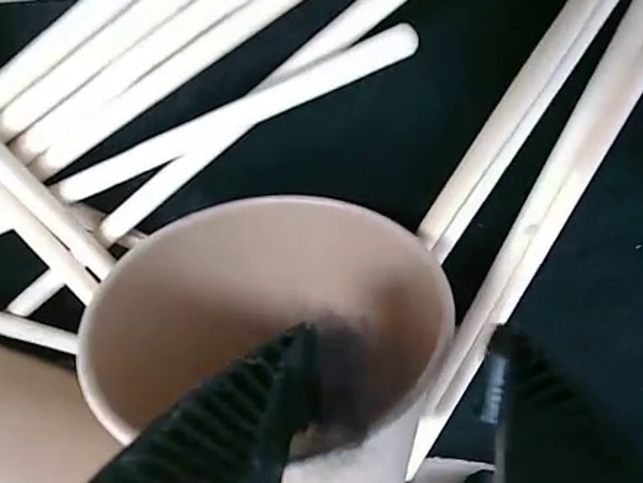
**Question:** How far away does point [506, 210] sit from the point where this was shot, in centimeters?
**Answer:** around 16.2 cm

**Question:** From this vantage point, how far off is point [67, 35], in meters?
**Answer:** around 0.130 m

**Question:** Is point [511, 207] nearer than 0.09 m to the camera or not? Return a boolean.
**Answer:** false

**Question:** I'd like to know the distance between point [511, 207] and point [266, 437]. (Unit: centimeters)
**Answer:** around 8.8 cm

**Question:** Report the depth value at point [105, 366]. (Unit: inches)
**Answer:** around 5.5 in

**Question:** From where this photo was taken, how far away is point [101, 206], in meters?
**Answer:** around 0.166 m

